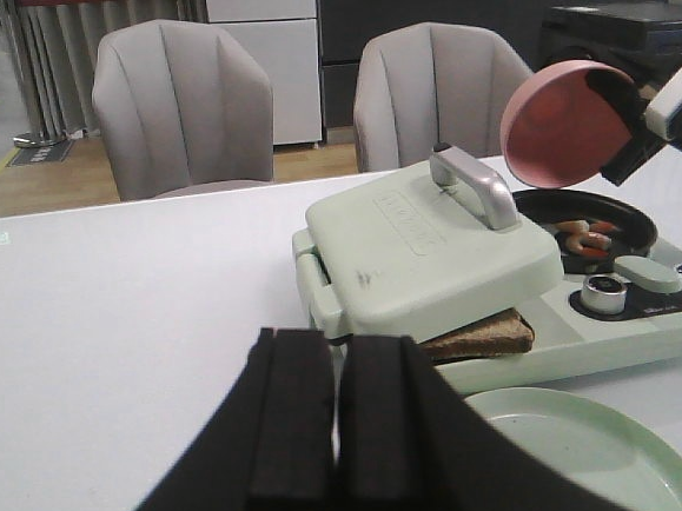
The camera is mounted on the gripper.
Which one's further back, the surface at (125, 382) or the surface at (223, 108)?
The surface at (223, 108)
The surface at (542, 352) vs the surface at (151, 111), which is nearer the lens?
The surface at (542, 352)
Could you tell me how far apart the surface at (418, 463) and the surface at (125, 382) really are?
48.2 cm
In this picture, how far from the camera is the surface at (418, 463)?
8.2 cm
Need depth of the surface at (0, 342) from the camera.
57.4 cm
